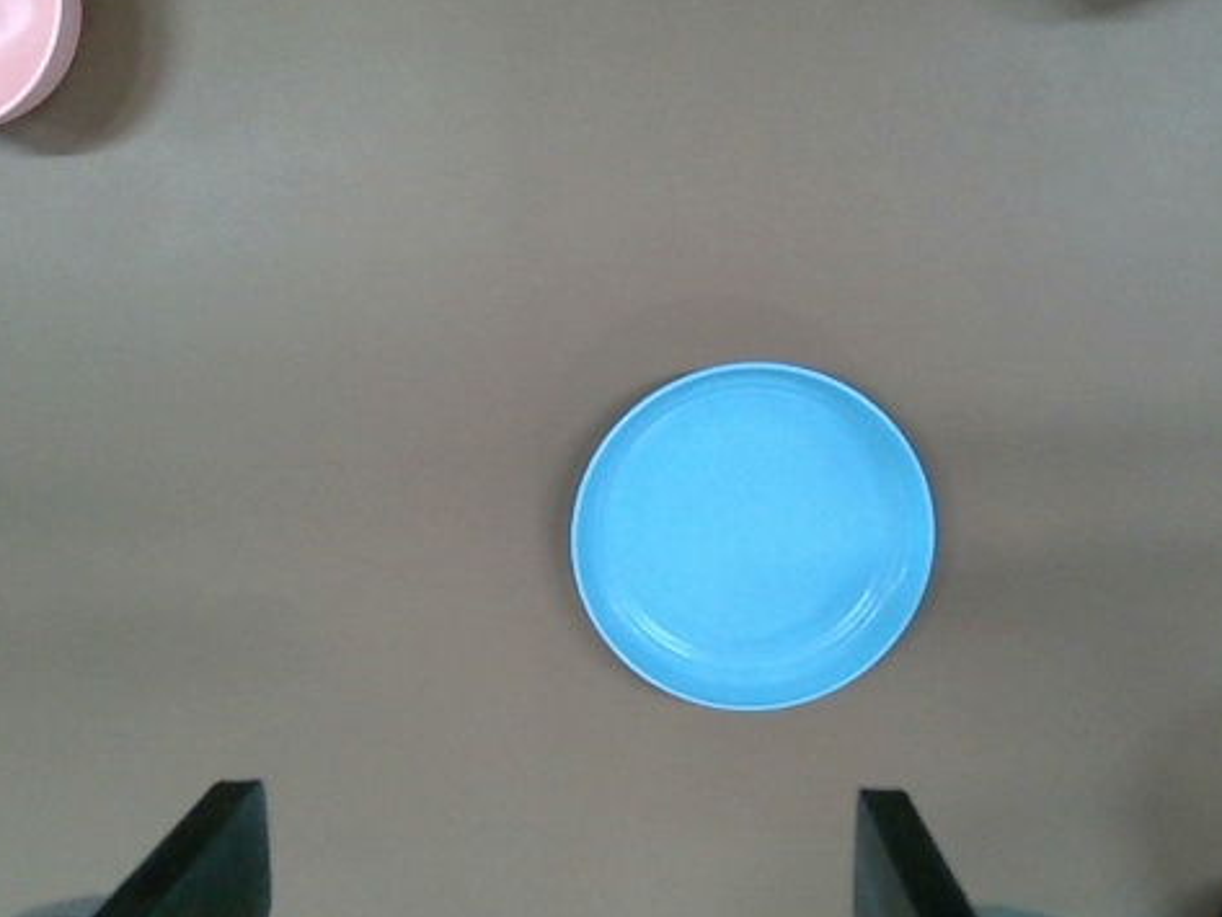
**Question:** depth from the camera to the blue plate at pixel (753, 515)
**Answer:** approximately 562 mm

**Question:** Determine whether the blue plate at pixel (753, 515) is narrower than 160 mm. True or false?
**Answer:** false

